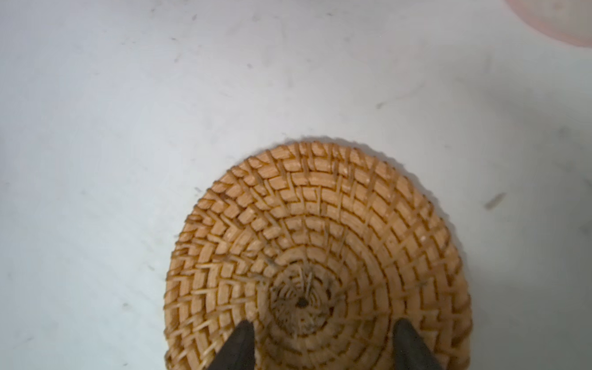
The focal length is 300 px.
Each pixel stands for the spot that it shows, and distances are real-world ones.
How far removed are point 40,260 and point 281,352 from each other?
0.112 m

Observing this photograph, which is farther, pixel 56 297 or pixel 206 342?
pixel 56 297

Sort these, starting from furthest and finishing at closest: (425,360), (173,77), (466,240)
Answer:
(173,77) → (466,240) → (425,360)

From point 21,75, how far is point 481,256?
21.4 cm

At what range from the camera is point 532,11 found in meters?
0.098

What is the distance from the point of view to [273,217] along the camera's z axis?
10.9 centimetres

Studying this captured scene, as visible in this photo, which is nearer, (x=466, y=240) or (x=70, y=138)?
(x=466, y=240)

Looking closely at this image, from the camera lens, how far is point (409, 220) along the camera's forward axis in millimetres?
98

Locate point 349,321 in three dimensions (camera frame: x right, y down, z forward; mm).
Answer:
(18, 42, 100)

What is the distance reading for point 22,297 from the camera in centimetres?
14.0

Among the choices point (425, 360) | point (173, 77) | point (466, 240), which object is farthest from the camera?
point (173, 77)

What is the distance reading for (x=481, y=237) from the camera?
97mm

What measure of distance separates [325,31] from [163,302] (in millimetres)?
119

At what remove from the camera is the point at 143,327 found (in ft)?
0.411

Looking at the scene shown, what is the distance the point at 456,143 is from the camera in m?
0.101

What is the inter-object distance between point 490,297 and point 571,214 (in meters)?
0.037

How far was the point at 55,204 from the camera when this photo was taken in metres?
0.141

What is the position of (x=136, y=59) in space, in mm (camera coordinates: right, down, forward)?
(-71, -53, 138)

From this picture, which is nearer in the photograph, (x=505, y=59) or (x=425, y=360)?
(x=425, y=360)

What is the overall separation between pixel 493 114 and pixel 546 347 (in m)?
0.072

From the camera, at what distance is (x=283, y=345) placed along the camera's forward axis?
0.105 metres

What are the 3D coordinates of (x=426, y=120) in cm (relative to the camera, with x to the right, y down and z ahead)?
(4.8, -2.2, 10.5)

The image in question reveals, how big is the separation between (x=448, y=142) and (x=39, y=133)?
0.582 ft
